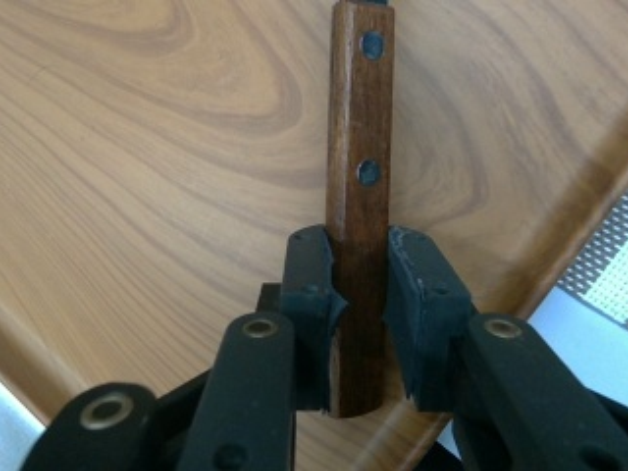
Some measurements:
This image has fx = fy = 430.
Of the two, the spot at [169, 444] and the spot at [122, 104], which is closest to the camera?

the spot at [169, 444]

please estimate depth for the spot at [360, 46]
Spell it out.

nine centimetres

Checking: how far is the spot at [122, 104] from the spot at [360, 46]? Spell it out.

nine centimetres

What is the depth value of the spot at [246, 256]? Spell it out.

thirteen centimetres

